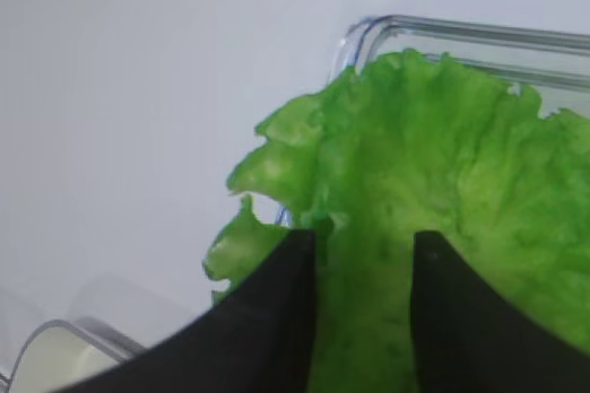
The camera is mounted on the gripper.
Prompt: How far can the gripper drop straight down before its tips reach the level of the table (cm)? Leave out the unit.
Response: 8.3

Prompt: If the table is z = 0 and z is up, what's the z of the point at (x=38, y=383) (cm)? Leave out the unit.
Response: 1.6

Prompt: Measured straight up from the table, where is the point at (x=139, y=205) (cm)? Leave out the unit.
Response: 0.0

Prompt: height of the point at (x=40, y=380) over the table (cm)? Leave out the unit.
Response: 1.5

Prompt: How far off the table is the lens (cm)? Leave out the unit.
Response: 19.1

